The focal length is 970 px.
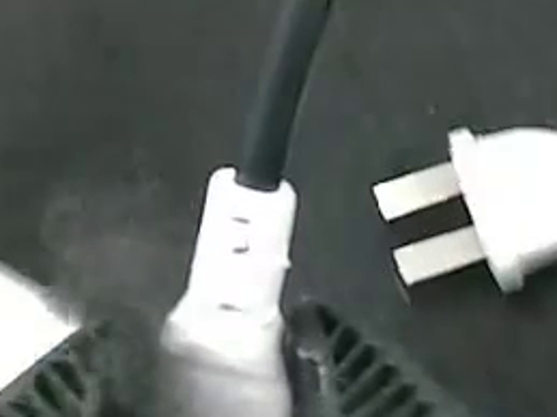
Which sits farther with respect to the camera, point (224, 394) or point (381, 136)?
point (381, 136)

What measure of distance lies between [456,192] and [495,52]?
0.027 m

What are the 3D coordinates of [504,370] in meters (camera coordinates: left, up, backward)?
(-0.037, -0.027, -0.161)

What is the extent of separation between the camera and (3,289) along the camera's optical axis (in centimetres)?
16.6

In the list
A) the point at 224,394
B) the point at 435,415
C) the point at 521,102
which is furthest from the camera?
the point at 521,102

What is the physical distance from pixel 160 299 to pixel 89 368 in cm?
6.1

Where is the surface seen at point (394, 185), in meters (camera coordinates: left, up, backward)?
(-0.021, 0.004, -0.173)

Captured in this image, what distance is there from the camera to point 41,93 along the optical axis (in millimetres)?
192

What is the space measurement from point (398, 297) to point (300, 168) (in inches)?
1.18

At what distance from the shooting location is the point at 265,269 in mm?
123

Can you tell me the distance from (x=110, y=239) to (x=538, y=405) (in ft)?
0.264

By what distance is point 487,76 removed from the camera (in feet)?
0.578

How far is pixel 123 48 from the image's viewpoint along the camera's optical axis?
19.2cm

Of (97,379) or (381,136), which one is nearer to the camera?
(97,379)

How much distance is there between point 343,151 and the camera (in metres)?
0.177

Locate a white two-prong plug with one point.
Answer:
[237, 269]

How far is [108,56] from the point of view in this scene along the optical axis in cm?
19.2

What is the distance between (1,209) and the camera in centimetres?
18.7
